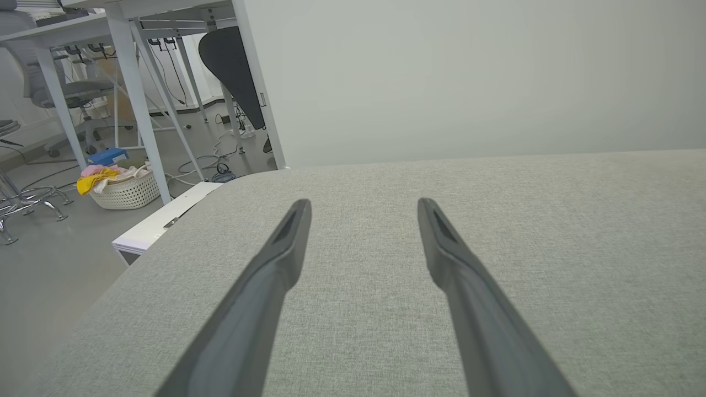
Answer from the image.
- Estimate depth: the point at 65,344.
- 25 cm
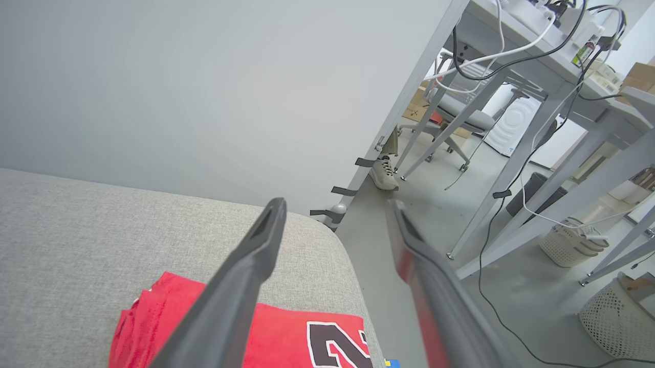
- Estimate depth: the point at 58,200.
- 26 cm
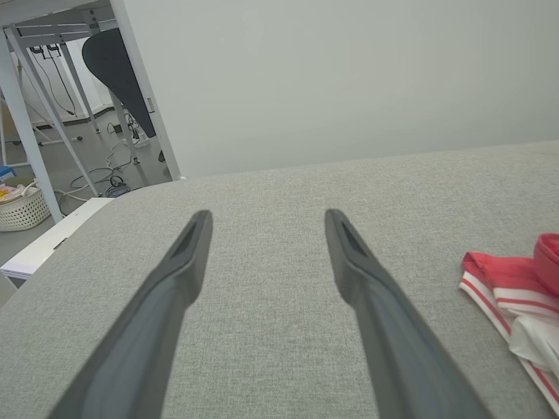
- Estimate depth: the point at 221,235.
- 33 cm
